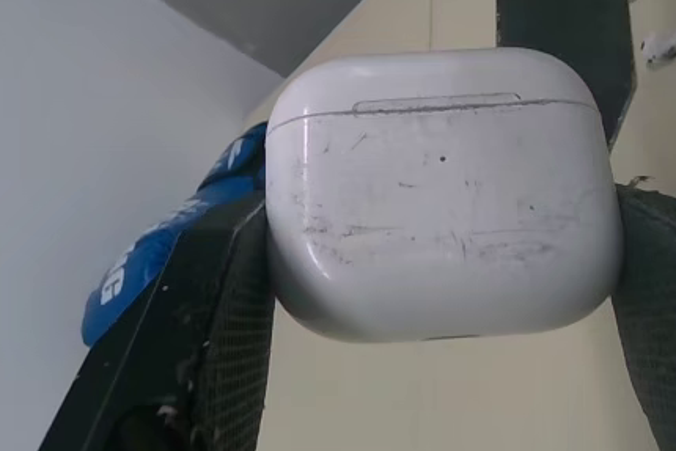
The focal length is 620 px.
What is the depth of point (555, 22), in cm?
12.7
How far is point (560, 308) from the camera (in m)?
0.085
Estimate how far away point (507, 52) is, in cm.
9.7
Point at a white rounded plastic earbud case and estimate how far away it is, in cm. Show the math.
Position in the image: (442, 205)
Opposite edges: (268, 206), (611, 183)
Span in pixels = √((611 - 268)² + (206 - 183)²) = 344 px
Actual span ≈ 4.9 cm
Distance = focal length × actual span / span in pixels = 620 × 4.9 / 344 = 8.8 cm
